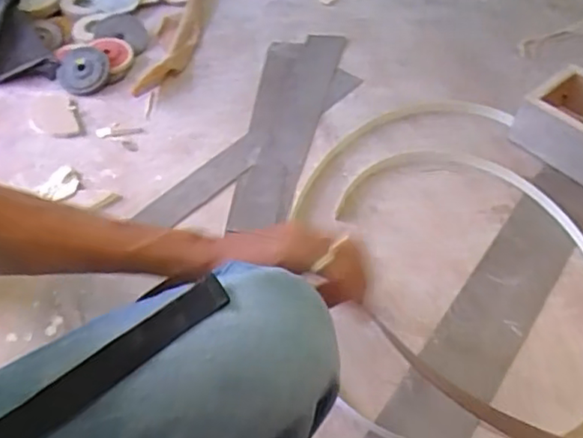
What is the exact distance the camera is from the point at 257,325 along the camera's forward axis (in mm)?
328

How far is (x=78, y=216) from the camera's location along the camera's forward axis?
0.467 meters

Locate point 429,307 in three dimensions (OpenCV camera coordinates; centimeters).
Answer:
(18.8, 12.0, 80.3)

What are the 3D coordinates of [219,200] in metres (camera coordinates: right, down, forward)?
(-0.117, -0.030, 0.966)

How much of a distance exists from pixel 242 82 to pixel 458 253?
0.538 meters

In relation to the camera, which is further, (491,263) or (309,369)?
(491,263)

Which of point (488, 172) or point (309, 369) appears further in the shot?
point (488, 172)

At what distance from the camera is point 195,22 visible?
1284mm

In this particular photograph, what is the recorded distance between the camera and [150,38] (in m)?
1.234

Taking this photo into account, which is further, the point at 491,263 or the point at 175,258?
the point at 491,263

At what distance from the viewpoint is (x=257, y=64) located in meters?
1.170

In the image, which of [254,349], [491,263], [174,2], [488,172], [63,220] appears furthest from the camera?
[174,2]

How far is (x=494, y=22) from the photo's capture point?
49.98 inches

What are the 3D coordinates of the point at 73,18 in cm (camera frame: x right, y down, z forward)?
(-47.3, -43.5, 129.5)

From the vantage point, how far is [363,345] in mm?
760

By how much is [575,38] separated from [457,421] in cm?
92.4

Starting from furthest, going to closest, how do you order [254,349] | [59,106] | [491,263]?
[59,106] > [491,263] > [254,349]

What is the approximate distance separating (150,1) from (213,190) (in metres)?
0.582

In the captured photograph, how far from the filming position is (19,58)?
1.232 m

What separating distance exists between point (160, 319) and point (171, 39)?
105.0 centimetres

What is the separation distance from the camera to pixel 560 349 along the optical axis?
30.08 inches

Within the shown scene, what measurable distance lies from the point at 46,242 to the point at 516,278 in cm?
63.7

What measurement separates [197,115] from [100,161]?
19.0cm
